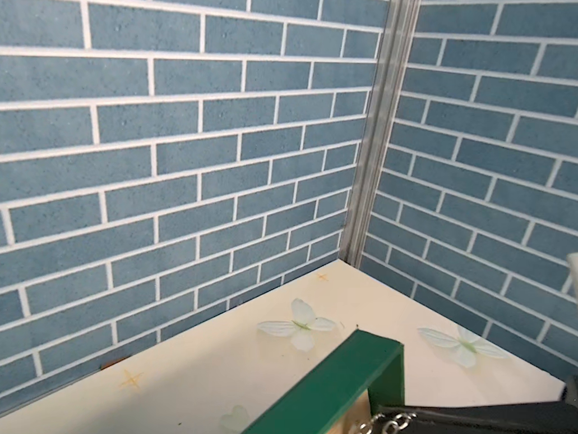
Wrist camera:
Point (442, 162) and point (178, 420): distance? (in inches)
20.4

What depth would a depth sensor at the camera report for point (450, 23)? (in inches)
23.2

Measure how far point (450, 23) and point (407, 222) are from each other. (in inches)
11.4

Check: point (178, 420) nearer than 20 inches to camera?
yep

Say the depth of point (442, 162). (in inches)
25.1

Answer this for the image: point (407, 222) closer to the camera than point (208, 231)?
nope

